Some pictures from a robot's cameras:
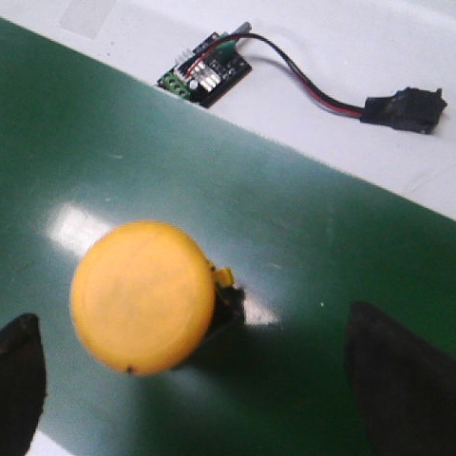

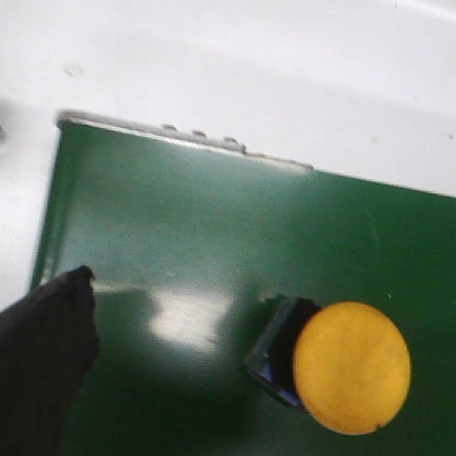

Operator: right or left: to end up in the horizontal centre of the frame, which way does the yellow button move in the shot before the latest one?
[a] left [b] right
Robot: b
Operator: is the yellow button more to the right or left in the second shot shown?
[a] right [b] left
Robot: a
